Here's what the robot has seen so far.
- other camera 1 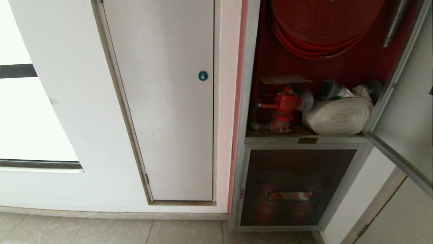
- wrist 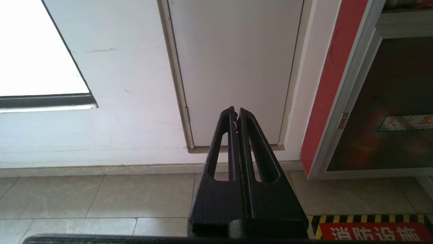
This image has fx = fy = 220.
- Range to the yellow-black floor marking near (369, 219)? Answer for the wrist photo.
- 112.5 cm
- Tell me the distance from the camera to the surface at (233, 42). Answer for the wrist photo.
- 90.5 cm
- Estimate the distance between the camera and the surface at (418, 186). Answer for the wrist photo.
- 123.5 cm
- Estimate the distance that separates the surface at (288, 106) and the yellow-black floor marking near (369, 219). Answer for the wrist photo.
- 71.7 cm
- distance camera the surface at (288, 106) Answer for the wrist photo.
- 111.6 cm
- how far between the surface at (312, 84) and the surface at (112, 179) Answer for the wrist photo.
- 130.4 cm
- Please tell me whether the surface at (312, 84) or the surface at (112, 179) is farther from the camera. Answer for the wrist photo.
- The surface at (112, 179)
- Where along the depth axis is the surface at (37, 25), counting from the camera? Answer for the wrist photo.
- 92.0 cm
